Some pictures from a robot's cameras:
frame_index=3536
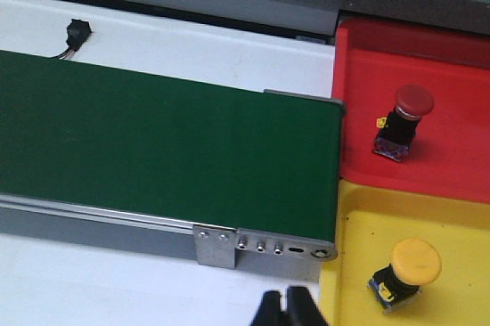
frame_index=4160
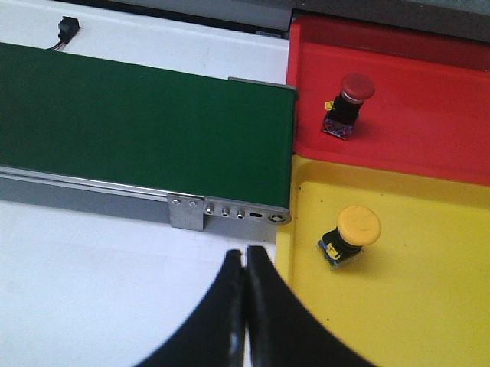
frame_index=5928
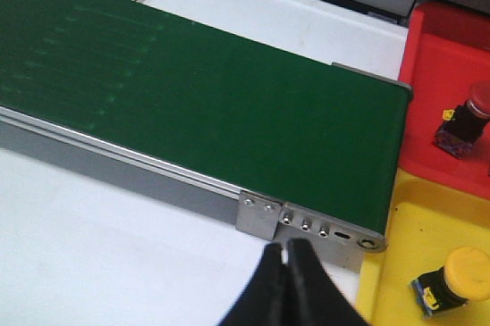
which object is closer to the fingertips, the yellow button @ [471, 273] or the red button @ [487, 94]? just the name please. yellow button
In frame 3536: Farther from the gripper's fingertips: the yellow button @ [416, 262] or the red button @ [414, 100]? red button
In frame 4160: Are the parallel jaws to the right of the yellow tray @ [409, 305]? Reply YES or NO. NO.
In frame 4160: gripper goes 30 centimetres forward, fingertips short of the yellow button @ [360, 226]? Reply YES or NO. NO.
